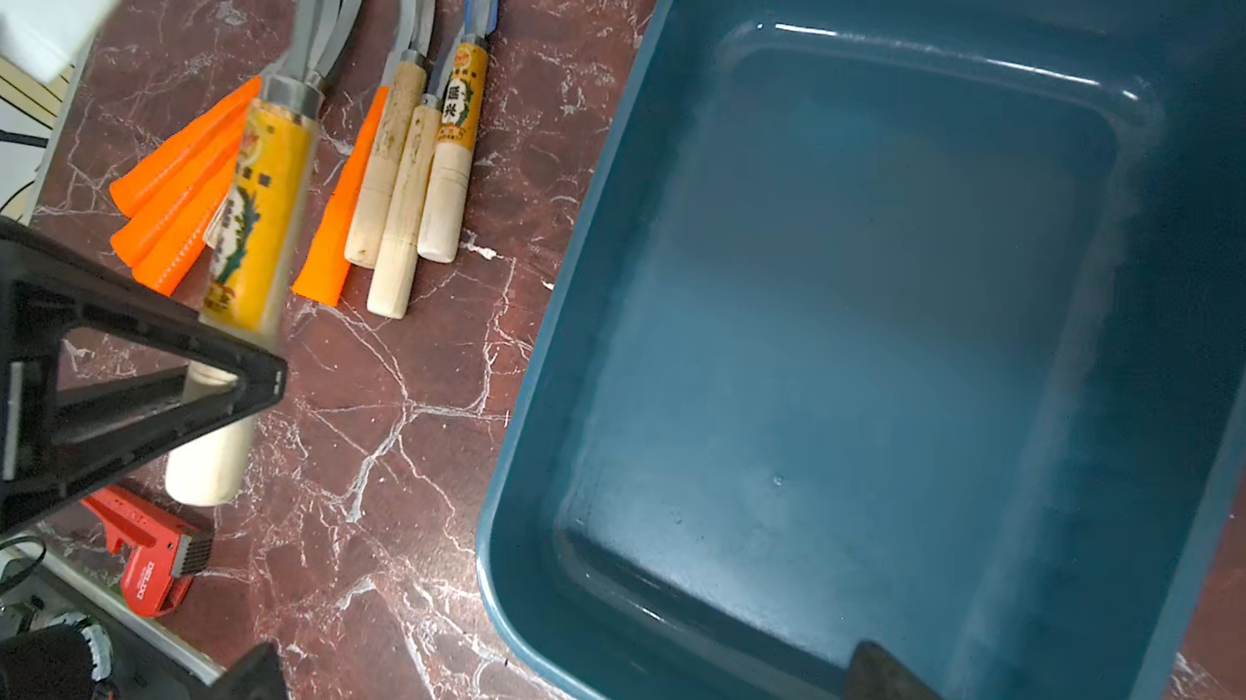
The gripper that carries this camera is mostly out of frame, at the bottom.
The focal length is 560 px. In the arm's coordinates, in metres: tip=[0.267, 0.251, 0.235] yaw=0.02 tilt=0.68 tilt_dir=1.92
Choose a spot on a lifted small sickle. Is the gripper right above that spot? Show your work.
Lifted small sickle: pixel (263, 205)
Where the gripper would land: (666, 528)
Error right in the image ≈ -0.110 m
Error up in the image ≈ 0.106 m
Image right, in the arm's axes = (cos(yaw), sin(yaw)) = (cos(0.02), sin(0.02)) = (1.000, 0.020)
Image up, in the arm's axes = (-sin(yaw), cos(yaw)) = (-0.020, 1.000)
Move = error right × image right + error up × image up = -0.110 × (1.000, 0.020) + 0.106 × (-0.020, 1.000) = (-0.112, 0.104) m
New position = tip + move = (0.267, 0.251) + (-0.112, 0.104) = (0.155, 0.355) m
Distance to move = √((-0.112)² + 0.104²) = 0.153 m
Lined up (within 0.02 m)? 0.153 ≥ 0.02, so no
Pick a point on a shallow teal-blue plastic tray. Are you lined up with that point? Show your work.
Shallow teal-blue plastic tray: pixel (855, 337)
Where the gripper would land: (666, 528)
Error right in the image ≈ 0.098 m
Error up in the image ≈ 0.092 m
Image right, in the arm's axes = (cos(yaw), sin(yaw)) = (cos(0.02), sin(0.02)) = (1.000, 0.020)
Image up, in the arm's axes = (-sin(yaw), cos(yaw)) = (-0.020, 1.000)
Move = error right × image right + error up × image up = 0.098 × (1.000, 0.020) + 0.092 × (-0.020, 1.000) = (0.096, 0.094) m
New position = tip + move = (0.267, 0.251) + (0.096, 0.094) = (0.363, 0.345) m
Distance to move = √(0.096² + 0.094²) = 0.134 m
Lined up (within 0.02 m)? 0.134 ≥ 0.02, so no
